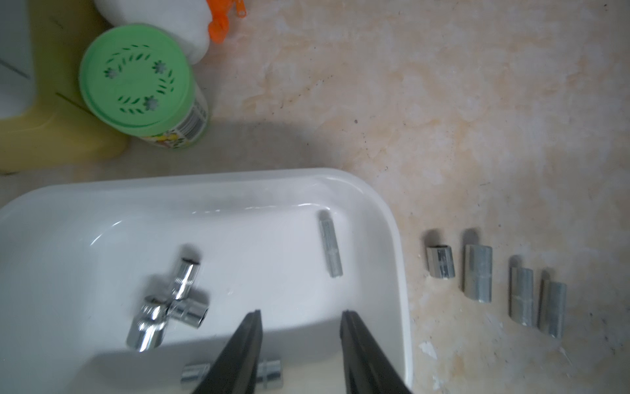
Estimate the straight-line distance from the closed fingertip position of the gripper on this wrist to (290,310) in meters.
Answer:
0.106

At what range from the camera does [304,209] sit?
0.200 metres

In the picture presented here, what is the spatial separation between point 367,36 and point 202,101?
17.4 centimetres

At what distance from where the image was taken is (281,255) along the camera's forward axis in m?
0.194

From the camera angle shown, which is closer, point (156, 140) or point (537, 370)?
point (156, 140)

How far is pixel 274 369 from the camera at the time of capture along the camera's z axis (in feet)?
0.606

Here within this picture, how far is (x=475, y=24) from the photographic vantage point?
24.1 centimetres

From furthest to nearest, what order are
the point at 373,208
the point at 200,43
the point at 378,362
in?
the point at 200,43, the point at 373,208, the point at 378,362

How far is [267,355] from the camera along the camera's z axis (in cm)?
18.7

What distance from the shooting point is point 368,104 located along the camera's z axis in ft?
0.717

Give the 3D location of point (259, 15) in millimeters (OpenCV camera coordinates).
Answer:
(-47, -165, 214)

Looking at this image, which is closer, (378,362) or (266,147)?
(378,362)

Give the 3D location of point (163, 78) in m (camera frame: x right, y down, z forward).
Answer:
(-0.096, -0.075, 0.149)

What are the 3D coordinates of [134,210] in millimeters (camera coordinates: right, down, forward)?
(-132, 9, 168)

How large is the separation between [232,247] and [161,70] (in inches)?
5.19

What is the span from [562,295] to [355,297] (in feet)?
0.663

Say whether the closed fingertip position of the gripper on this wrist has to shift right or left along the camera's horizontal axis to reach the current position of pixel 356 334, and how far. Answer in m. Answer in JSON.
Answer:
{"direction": "right", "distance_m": 0.018}

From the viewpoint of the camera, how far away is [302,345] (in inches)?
7.50

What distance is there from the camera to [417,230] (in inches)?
8.40

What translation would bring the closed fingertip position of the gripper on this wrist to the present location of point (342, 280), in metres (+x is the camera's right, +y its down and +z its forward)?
(0.031, 0.020, 0.104)

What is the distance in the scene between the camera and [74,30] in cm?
14.6

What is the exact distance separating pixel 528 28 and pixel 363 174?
25.4 centimetres

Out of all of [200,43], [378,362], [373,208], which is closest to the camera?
[378,362]

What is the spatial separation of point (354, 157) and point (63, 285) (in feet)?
0.853

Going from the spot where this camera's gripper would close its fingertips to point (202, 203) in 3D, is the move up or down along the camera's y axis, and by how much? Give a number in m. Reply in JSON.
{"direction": "up", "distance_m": 0.046}

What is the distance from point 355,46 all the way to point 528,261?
0.270 metres

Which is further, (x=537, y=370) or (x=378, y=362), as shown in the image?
(x=537, y=370)
